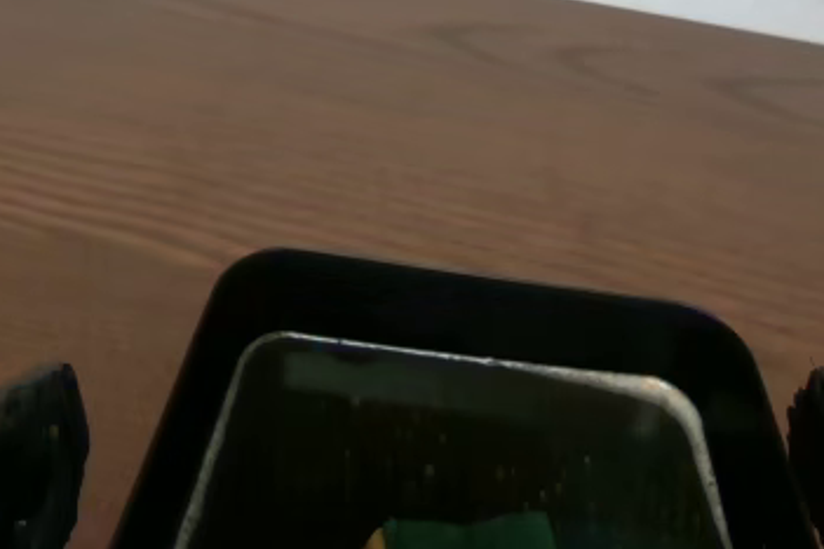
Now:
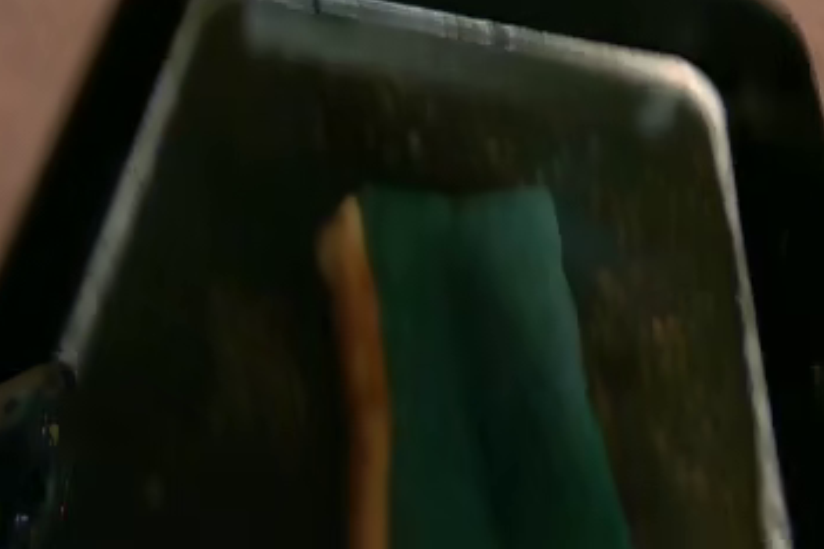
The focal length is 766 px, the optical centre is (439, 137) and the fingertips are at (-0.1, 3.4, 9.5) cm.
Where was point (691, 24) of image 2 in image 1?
[661, 349]
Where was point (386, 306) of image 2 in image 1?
out of view
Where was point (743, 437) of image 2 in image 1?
out of view
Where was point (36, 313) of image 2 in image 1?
out of view
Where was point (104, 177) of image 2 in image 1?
[164, 526]
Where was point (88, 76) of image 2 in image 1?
[159, 438]
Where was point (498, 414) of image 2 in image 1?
out of view
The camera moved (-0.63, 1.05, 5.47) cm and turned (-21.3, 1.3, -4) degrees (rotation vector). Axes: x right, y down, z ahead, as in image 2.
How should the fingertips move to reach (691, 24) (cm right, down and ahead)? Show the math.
Same point in image 1: (661, 349)
Lens distortion: small
Without the rotation = (661, 349) rotated by (21.3, -1.3, 4) degrees = (630, 72)
Shift in x = 630 - 691 = -61 px
Pixels from centre = 630 - 439 = 191 px
Depth = (focal length * move right - pixels from centre * move ahead) / shift = (766 * (-0.63) - 191 * 5.47) / (-61) = (-482.58 - 1044.77) / (-61) = -1527.35 / (-61) = 25.0 cm
Right of the camera = (x - centre x) * depth / focal length = (691 - 439) * 25.0 / 766 = 8.2 cm
Down from the camera = (y - centre y) * depth / focal length = (24 - 137) * 25.0 / 766 = -3.7 cm
Offset = (right, down, depth) - fingertips = (8.2, -3.7, 25.0) - (-0.1, 3.4, 9.5) = (8.3, -7.1, 15.5) cm
Would closing now pinch that exact spot? no
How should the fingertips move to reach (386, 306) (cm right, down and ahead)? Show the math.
Same point in image 1: out of view, so can't triangulate
Estimated depth ≈ 18.2 cm
Right of the camera = (x - centre x) * depth / focal length = (386 - 439) * 18.2 / 766 = -1.3 cm
Down from the camera = (y - centre y) * depth / focal length = (306 - 137) * 18.2 / 766 = 4.0 cm
Offset = (right, down, depth) - fingertips = (-1.3, 4.0, 18.2) - (-0.1, 3.4, 9.5) = (-1.2, 0.6, 8.7) cm
Would closing now pinch that exact spot? no
